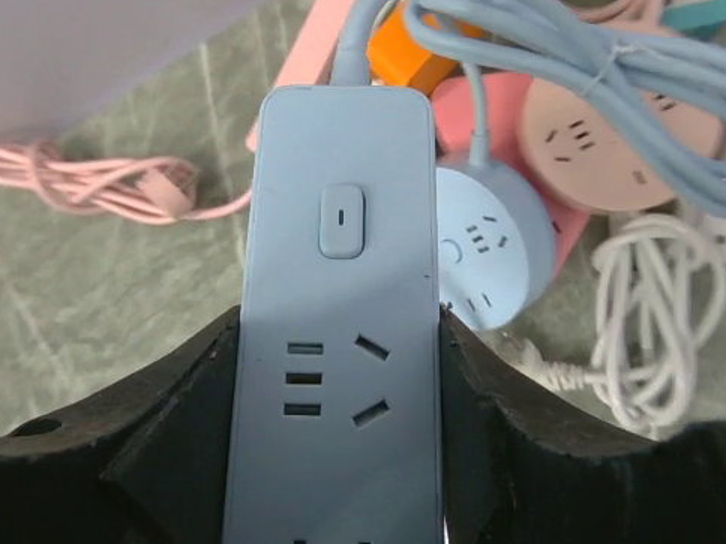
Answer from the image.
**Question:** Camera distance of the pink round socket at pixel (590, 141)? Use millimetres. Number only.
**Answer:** 307

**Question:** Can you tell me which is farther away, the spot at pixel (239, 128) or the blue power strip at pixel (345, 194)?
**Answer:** spot at pixel (239, 128)

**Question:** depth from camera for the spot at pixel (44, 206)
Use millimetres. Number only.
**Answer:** 457

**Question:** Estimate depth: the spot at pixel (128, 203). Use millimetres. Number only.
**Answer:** 416

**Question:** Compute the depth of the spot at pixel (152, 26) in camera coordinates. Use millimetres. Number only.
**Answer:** 397

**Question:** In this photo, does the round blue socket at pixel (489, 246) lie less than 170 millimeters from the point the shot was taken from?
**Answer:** No.

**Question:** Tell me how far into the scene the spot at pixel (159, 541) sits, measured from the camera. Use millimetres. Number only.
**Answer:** 83

